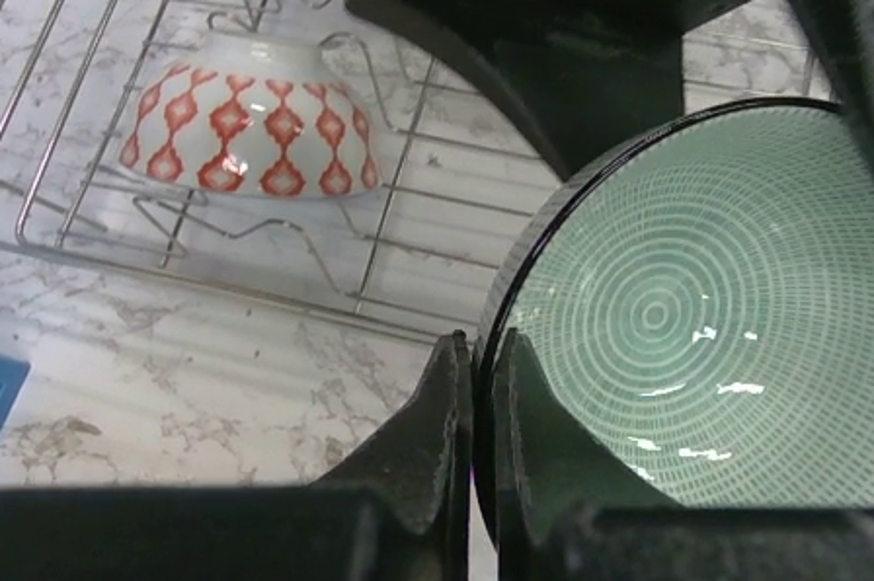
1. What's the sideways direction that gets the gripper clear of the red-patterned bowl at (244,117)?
right
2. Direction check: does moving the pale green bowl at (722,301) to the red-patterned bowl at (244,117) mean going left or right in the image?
left
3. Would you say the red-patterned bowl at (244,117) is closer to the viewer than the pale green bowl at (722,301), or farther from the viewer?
farther
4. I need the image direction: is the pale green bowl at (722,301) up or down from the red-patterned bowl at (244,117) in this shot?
down
